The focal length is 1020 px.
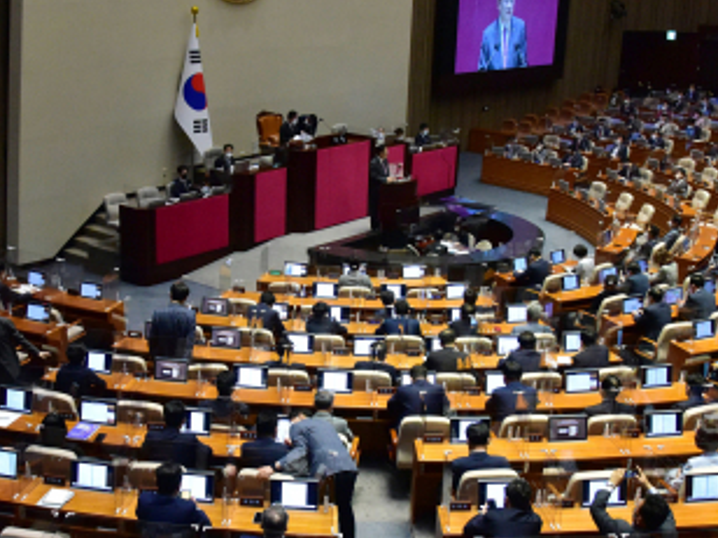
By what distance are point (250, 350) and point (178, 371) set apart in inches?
43.5

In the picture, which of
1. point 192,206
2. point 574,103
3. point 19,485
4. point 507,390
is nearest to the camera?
point 19,485

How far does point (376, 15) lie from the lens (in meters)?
20.8

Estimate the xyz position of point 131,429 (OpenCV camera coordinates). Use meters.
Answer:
(-1.82, 1.29, 7.99)

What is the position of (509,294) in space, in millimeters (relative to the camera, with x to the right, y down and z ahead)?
(2098, 371, 14462)

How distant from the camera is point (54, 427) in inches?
293

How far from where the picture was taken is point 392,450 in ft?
29.5

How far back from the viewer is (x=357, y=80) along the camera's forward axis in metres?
20.8

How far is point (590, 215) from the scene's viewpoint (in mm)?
18484

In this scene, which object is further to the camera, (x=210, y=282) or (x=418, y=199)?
(x=418, y=199)

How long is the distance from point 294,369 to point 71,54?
8085 mm

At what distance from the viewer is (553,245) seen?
18039mm

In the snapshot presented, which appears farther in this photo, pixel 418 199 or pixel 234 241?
pixel 418 199

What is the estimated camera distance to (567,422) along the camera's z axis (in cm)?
822

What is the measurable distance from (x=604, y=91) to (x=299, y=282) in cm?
1824

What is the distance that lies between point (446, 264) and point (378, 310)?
12.2ft

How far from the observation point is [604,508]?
6.65m

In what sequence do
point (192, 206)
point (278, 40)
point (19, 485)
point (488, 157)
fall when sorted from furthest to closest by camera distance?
point (488, 157)
point (278, 40)
point (192, 206)
point (19, 485)

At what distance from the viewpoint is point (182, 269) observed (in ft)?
51.0

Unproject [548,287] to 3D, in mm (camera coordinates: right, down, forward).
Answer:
(2479, 256, 13553)

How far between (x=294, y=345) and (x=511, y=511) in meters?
4.34

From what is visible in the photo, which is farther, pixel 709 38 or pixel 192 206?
pixel 709 38

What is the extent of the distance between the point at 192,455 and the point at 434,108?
58.6 ft
